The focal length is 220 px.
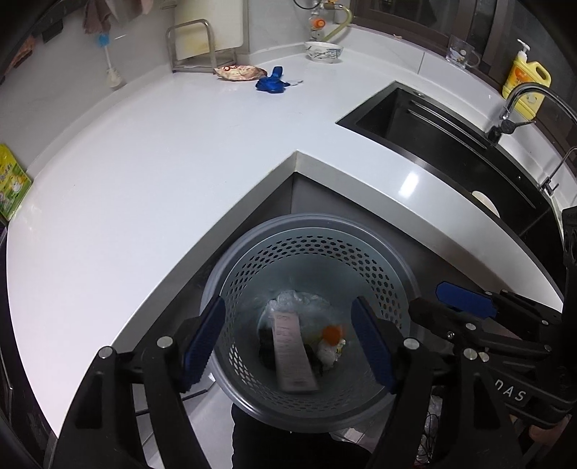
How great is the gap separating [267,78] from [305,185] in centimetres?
23.5

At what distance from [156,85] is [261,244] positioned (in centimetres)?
56.4

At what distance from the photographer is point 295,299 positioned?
466 millimetres

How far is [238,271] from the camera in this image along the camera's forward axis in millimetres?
275

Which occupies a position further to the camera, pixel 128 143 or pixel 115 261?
pixel 128 143

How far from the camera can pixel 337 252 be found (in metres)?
0.330

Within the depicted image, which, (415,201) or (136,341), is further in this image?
(415,201)

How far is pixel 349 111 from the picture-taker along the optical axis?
0.316 m

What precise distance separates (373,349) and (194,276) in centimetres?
19.0

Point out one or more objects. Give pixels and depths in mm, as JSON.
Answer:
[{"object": "orange peel", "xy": [332, 332], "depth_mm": 426}, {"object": "white bench", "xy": [144, 162], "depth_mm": 238}, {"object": "card", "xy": [292, 351], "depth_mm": 357}, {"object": "snack wrapper", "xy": [238, 73], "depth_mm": 369}, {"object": "crumpled blue scrap", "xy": [272, 83], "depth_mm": 328}, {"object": "perforated grey bin", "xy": [393, 259], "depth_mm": 262}]

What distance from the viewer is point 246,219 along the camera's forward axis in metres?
0.251

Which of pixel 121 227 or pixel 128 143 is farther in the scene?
pixel 128 143

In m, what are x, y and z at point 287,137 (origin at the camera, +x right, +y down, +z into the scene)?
(-0.001, -0.136, 0.263)

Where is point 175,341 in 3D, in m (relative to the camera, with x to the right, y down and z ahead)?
(-0.045, 0.039, 0.074)

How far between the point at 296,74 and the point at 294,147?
0.315m

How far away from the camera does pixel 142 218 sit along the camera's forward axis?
0.635 ft

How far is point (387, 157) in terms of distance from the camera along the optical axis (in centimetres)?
25.6

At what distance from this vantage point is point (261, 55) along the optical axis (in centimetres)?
43.8
